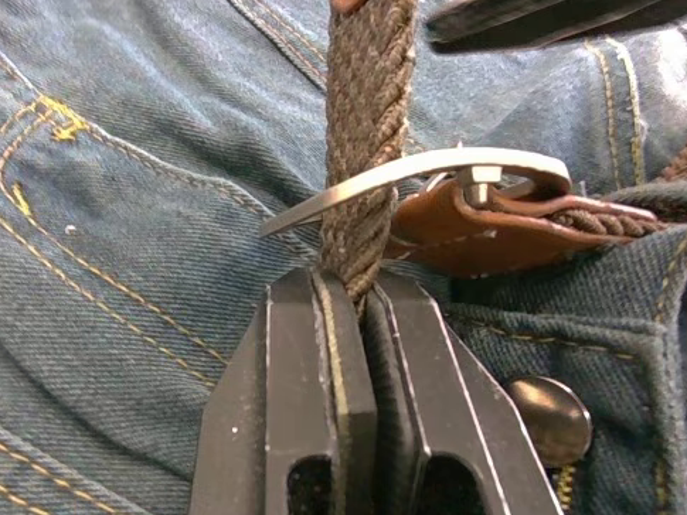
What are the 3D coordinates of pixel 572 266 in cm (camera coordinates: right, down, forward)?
(3.8, 0.2, 9.5)

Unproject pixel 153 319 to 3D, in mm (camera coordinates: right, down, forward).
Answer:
(-36, 12, 103)

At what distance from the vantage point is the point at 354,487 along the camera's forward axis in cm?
6.2

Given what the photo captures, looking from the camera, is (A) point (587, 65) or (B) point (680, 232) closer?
(B) point (680, 232)

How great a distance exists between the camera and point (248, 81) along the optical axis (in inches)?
6.59

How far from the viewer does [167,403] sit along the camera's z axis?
93 mm

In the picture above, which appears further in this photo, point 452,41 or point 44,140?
point 44,140

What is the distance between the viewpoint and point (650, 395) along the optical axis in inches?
3.14

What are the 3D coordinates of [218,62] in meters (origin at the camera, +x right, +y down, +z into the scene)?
(-0.038, -0.059, 0.169)

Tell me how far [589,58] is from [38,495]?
207mm

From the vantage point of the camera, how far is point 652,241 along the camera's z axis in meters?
0.089

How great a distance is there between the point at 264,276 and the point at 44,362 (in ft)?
0.146

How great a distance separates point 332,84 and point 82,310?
61 millimetres

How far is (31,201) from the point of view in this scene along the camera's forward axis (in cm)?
11.5

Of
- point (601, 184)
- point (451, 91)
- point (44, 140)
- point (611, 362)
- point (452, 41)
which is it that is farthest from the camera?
point (451, 91)

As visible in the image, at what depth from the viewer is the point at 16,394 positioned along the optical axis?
91 mm

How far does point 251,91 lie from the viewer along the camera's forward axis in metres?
0.161

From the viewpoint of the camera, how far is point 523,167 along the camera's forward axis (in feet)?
0.270

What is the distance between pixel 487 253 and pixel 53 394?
79 mm

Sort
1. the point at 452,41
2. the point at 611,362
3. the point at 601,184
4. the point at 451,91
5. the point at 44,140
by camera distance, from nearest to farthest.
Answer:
1. the point at 611,362
2. the point at 452,41
3. the point at 44,140
4. the point at 601,184
5. the point at 451,91

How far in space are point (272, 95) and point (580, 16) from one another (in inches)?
3.52

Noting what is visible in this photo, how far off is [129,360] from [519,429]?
68mm

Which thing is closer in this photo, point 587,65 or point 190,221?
point 190,221
